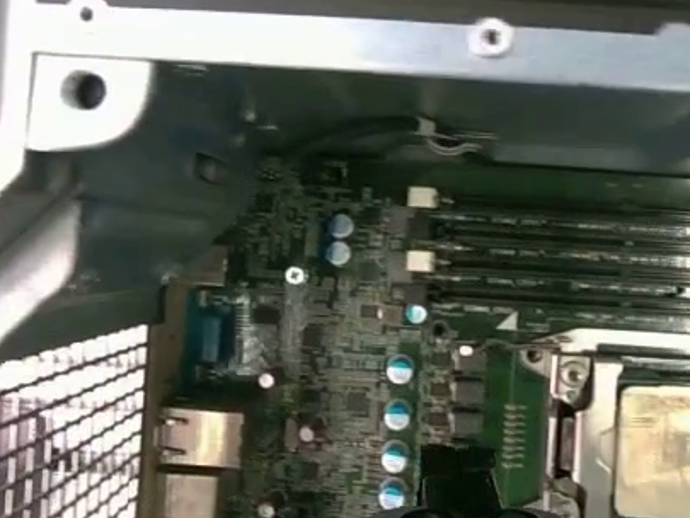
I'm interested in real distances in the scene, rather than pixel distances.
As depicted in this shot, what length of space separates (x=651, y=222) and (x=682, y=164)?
24 millimetres

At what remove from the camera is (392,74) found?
0.266 ft

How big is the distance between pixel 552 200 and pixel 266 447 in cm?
12.7

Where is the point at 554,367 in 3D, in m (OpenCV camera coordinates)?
(0.069, 0.036, 0.221)

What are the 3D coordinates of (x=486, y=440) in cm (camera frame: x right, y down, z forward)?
(4.7, 6.1, 22.7)

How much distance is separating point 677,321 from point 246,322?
14.5 cm

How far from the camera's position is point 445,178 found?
226 millimetres

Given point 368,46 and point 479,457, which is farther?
point 479,457

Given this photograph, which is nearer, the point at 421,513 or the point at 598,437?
the point at 421,513

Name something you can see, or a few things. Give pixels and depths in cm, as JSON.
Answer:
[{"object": "cpu cover", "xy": [578, 385], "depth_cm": 21.8}]

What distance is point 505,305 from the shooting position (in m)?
0.225

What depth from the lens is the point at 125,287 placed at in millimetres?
154

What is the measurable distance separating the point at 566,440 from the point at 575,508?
2.2 cm

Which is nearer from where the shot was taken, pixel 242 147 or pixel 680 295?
pixel 242 147

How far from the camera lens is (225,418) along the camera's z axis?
207 millimetres

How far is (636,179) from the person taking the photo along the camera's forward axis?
218mm

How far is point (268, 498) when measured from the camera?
23.0 centimetres

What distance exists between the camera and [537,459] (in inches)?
8.87
